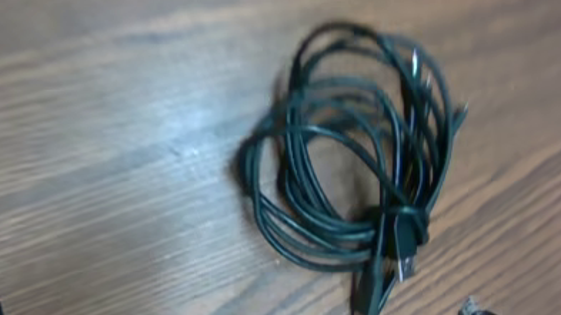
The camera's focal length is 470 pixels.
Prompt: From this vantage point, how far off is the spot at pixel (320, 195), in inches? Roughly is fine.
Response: 11 inches.

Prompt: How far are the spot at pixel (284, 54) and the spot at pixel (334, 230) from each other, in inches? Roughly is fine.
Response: 4 inches.

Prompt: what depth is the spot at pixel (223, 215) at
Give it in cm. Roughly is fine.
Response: 27 centimeters.

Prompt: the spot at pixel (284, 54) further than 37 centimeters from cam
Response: No.

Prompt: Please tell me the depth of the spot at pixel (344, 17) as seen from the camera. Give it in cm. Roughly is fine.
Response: 31 centimeters.

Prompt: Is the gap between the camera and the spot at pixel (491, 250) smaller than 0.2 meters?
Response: No.

